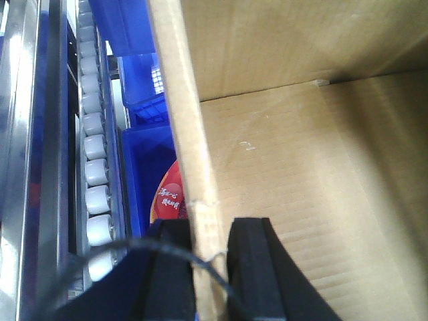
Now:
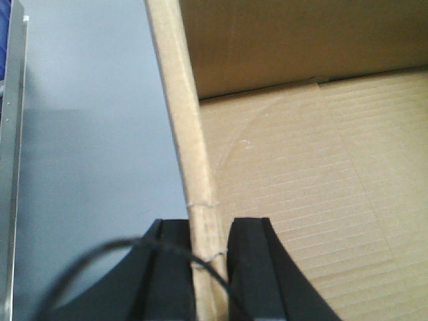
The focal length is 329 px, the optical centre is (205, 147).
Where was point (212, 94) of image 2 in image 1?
[214, 96]
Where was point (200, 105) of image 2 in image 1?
[202, 106]
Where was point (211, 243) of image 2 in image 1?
moved
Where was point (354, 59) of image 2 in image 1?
[356, 60]
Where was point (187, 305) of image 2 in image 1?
on the gripper
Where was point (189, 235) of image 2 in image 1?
on the gripper
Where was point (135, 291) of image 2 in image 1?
on the gripper
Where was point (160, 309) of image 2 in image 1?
on the gripper
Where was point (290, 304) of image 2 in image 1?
on the gripper
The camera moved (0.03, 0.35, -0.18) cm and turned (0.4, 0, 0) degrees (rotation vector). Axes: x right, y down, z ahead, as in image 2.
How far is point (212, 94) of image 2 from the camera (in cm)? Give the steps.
In image 1: (214, 96)
Lens distortion: small
Corrected for the turn = (214, 96) rotated by (-0.4, 0, 0) degrees = (214, 98)
Shift in y = 98 - 94 = 4 px, too small to triangulate
Depth by eye ~ 32.5 cm
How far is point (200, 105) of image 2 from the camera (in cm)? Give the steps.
In image 1: (202, 106)
Lens distortion: small
Corrected for the turn = (202, 106) rotated by (-0.4, 0, 0) degrees = (202, 108)
Shift in y = 108 - 105 = 3 px, too small to triangulate
Depth by eye ~ 32.8 cm
